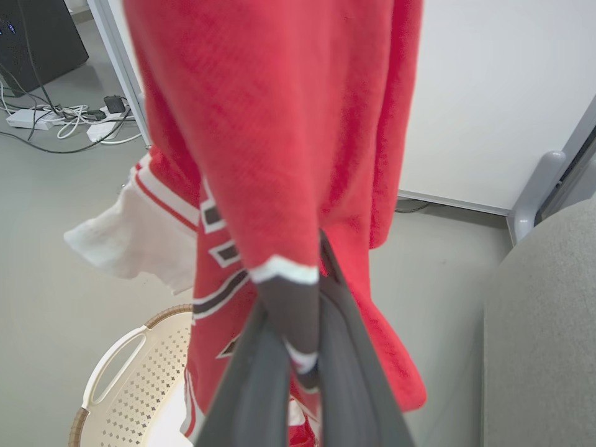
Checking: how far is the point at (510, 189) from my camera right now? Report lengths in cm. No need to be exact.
63 centimeters or so.
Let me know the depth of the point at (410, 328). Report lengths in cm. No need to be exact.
It's roughly 57 centimeters from the lens.
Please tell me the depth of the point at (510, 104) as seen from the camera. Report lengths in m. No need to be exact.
0.52 meters, roughly.
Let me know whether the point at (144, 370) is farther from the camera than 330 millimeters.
Yes.
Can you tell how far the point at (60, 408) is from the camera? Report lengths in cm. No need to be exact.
Roughly 50 centimeters from the viewpoint.
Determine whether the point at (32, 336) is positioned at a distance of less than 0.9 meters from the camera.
Yes.
